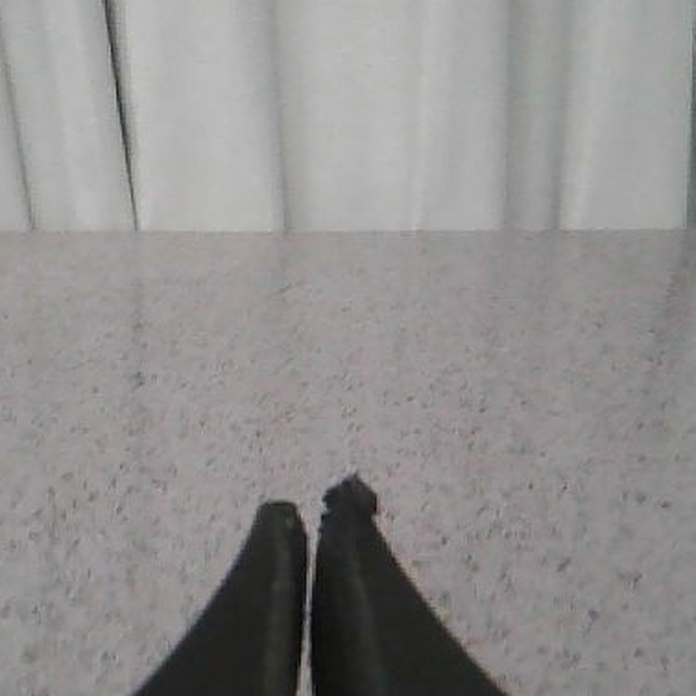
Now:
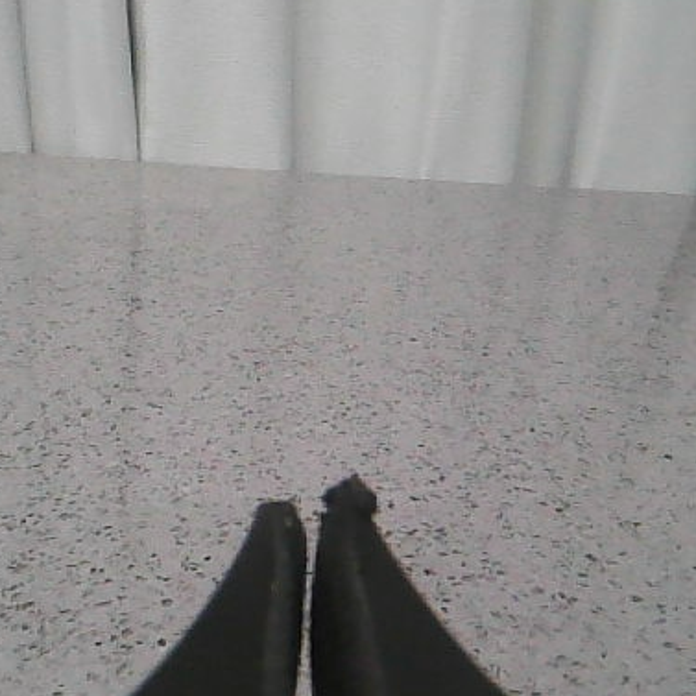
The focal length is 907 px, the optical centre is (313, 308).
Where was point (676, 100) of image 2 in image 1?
[657, 139]
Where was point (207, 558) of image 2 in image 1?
hidden
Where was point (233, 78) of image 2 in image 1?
[223, 146]
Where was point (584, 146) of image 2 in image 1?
[570, 189]
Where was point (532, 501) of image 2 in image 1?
[534, 559]
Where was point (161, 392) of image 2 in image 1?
[165, 469]
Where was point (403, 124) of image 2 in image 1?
[391, 179]
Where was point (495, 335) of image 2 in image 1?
[492, 388]
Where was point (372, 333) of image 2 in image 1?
[370, 394]
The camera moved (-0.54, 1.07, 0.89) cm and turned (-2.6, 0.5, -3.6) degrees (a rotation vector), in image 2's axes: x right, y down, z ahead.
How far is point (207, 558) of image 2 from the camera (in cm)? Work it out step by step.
In image 1: hidden, so can't triangulate
Estimated depth ≈ 25.3 cm
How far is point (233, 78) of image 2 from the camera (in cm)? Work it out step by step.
In image 1: (223, 146)
Lens distortion: small
With the camera's turn undone = (223, 146) rotated by (2.6, -0.5, 3.6) degrees = (226, 97)
Disparity in y = 97 − 78 = 19 px
Pixels from centre = 97 − 308 = -211 px
Depth = (focal length × move down − pixels from centre × move ahead) ÷ disparity = (907 × 1.07 − (-211) × 0.89) ÷ 19 = (970.49 − (-187.79)) ÷ 19 = 1158.28 ÷ 19 = 61.0 cm
